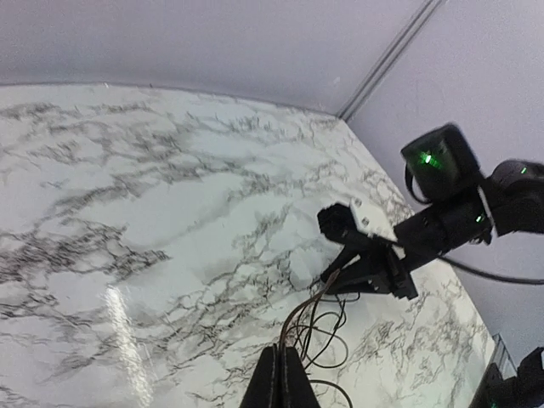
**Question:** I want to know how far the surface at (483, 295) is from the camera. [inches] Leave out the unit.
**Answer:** 20.9

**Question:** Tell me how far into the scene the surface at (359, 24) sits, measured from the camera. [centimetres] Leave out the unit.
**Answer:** 53.9

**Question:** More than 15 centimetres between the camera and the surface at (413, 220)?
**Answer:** yes

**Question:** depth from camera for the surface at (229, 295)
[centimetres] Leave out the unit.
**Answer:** 27.8

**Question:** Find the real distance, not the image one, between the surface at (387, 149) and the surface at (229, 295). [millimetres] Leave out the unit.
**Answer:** 612

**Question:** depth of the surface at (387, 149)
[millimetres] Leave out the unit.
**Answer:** 720

